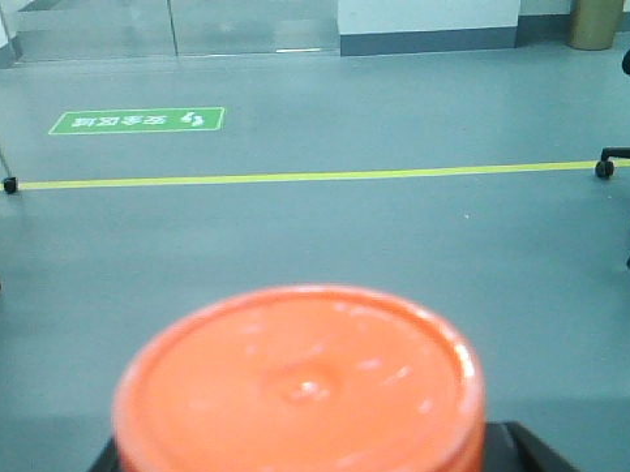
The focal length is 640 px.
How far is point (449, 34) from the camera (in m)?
3.378
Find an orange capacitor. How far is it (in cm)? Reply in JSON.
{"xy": [299, 391], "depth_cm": 7.8}
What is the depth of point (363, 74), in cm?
322.6
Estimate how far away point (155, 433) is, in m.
0.075
